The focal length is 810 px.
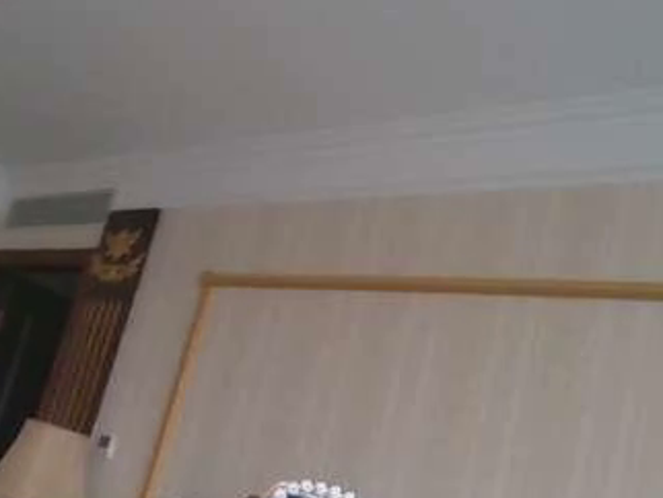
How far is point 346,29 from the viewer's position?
2302mm

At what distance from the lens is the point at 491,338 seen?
2.252 meters

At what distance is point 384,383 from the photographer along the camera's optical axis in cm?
235.4

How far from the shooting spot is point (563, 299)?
7.216 ft

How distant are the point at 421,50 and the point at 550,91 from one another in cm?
38.5

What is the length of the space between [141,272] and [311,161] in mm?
810

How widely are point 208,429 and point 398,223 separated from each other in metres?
0.900

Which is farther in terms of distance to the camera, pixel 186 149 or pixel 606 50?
pixel 186 149

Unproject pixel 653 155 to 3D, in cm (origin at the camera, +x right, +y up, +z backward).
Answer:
(82.5, 23.4, -226.1)

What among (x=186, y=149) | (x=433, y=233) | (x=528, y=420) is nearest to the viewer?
(x=528, y=420)

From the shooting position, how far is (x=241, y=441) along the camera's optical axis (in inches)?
99.33

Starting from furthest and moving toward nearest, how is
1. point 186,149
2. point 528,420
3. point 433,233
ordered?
1. point 186,149
2. point 433,233
3. point 528,420

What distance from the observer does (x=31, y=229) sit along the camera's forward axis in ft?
12.121

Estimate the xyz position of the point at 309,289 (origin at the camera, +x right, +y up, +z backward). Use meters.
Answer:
(-0.074, -0.134, -2.646)

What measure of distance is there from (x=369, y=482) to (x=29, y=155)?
2.317 meters

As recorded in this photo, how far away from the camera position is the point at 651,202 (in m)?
2.203

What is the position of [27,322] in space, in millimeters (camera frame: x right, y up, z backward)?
(-1498, -356, -3841)

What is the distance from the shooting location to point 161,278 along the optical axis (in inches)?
120.01

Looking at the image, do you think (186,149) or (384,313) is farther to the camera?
(186,149)

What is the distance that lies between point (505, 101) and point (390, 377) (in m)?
0.868

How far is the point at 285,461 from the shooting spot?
94.54 inches

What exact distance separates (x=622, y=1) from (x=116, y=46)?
147.4cm
